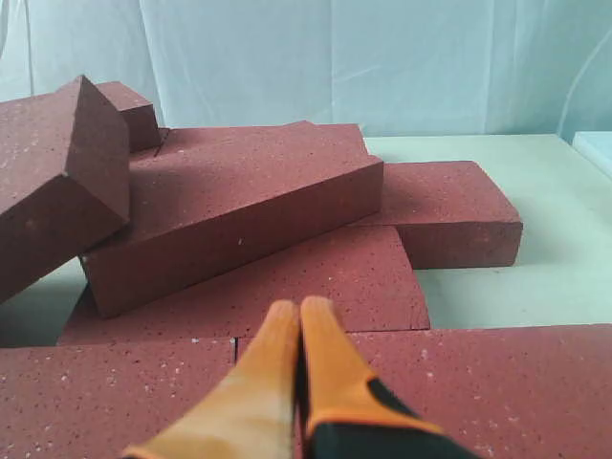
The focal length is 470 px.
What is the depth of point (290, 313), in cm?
10.6
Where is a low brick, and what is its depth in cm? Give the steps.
Location: (449, 215)
Endpoints: (376, 215), (518, 215)
Span in pixels = 518 - 376 = 142 px
Actual span ~ 12.2 cm
Distance from the camera = focal length * actual span / span in pixels = 470 * 12.2 / 142 = 40.4 cm
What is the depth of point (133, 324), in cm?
30.6
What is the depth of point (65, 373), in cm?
27.2
